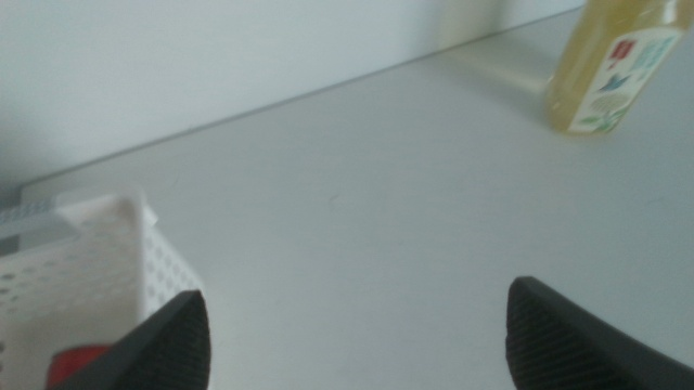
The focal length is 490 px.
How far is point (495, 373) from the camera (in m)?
0.362
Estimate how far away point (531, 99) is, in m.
0.468
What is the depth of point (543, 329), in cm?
10.0
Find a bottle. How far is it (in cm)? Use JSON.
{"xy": [630, 30], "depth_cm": 32.2}
